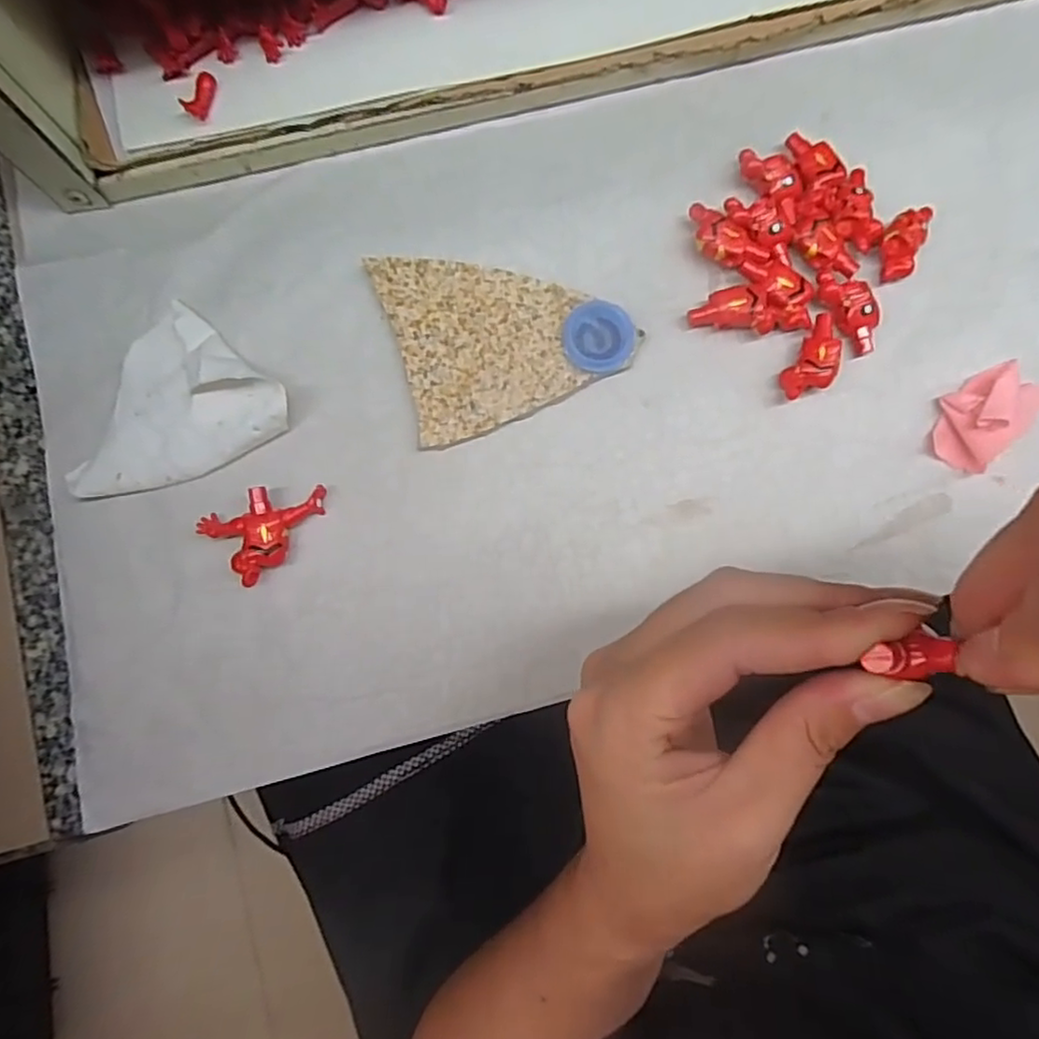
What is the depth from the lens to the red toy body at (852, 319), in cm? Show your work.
Opposite edges: (819, 274), (872, 350)
True span across the view ≈ 3.9 cm
Span in pixels = √((872 − 819)² + (350 − 274)²) = 93 px
Focal length ≈ 640 px
Distance from the camera = focal length × true span ÷ span in pixels = 640 × 3.9 ÷ 93 = 26.8 cm
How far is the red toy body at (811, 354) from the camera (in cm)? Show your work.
Opposite edges: (832, 320), (784, 396)
True span across the view ≈ 3.8 cm
Span in pixels = √((832 − 784)² + (396 − 320)²) = 90 px
Distance from the camera = focal length × true span ÷ span in pixels = 640 × 3.8 ÷ 90 = 27.0 cm
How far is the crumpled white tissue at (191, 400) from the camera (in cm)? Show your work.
Opposite edges: (216, 330), (75, 498)
True span across the view ≈ 8.9 cm
Span in pixels = √((216 − 75)² + (498 − 330)²) = 219 px
Distance from the camera = focal length × true span ÷ span in pixels = 640 × 8.9 ÷ 219 = 26.0 cm
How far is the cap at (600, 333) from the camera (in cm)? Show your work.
Opposite edges: (561, 338), (638, 338)
True span across the view ≈ 3.2 cm
Span in pixels = 638 − 561 = 77 px
Distance from the camera = focal length × true span ÷ span in pixels = 640 × 3.2 ÷ 77 = 26.6 cm
